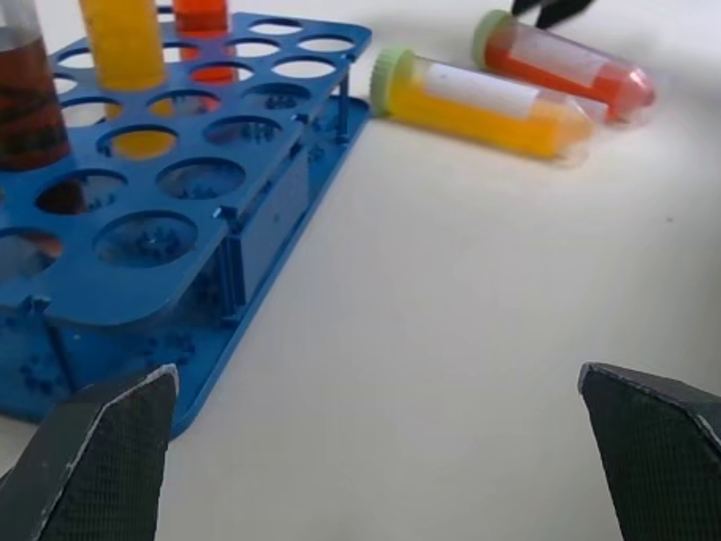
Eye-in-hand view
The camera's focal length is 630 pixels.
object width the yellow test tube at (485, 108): 3.1 cm
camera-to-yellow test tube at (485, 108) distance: 30.8 cm
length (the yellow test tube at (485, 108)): 11.2 cm
